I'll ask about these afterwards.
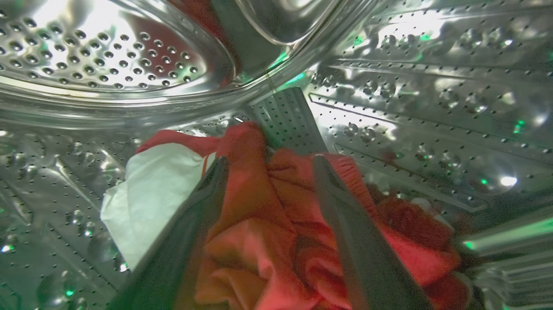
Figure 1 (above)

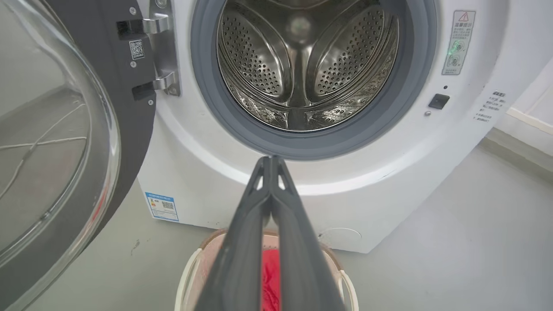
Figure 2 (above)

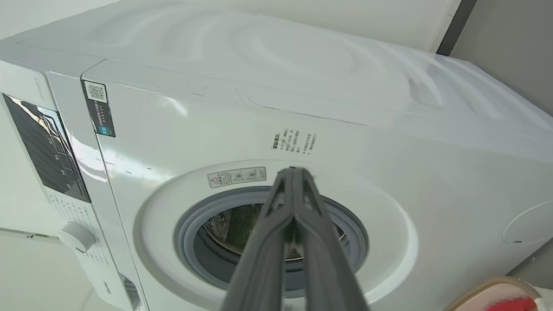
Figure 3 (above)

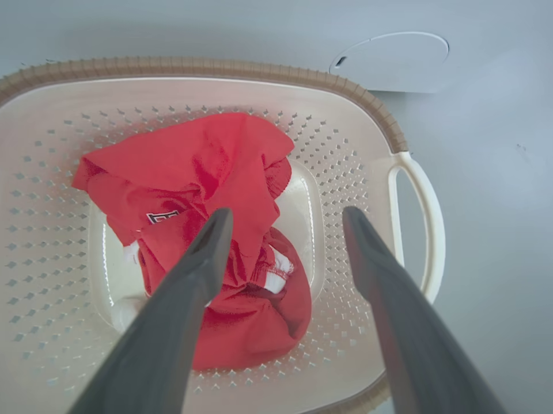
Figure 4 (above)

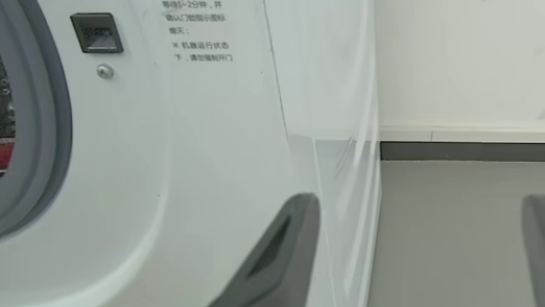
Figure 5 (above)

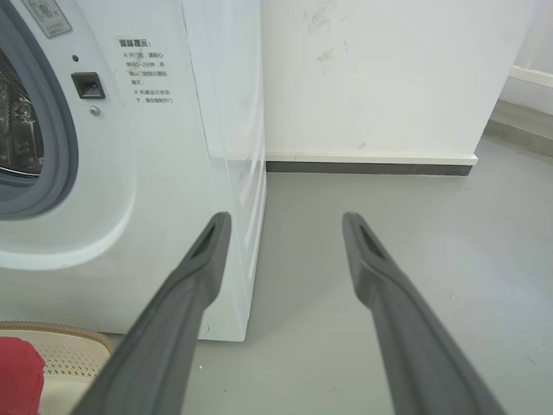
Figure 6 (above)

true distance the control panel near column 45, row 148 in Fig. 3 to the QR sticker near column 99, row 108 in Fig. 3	12.6 cm
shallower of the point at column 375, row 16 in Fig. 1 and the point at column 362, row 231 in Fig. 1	the point at column 362, row 231 in Fig. 1
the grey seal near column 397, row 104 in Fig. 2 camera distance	33.1 cm
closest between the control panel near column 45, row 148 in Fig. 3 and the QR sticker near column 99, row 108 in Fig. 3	the QR sticker
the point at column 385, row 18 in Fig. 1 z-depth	22.1 cm
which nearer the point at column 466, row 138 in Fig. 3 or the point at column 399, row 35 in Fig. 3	the point at column 466, row 138 in Fig. 3
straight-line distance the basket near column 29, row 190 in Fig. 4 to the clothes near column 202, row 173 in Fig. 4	12.5 cm
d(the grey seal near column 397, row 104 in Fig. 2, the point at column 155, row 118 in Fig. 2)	39.7 cm
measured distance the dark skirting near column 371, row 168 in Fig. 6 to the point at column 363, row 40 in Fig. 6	39.2 cm
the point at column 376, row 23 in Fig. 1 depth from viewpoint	22.8 cm
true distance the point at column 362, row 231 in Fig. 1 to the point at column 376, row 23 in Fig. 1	24.4 cm
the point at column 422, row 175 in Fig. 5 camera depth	96.3 cm
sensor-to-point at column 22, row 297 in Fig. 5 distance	48.2 cm
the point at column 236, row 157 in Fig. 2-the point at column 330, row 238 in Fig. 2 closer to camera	the point at column 236, row 157 in Fig. 2
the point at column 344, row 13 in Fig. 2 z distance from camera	58.7 cm
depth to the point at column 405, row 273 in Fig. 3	47.8 cm
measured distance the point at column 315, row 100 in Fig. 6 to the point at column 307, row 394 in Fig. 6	72.9 cm
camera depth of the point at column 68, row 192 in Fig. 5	40.2 cm
